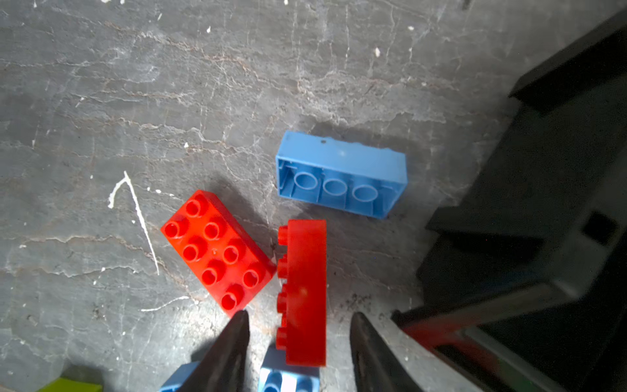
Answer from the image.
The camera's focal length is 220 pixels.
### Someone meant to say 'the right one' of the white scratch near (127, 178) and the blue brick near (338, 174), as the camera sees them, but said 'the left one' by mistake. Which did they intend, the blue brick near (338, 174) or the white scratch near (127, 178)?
the blue brick

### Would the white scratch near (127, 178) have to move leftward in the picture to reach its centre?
no

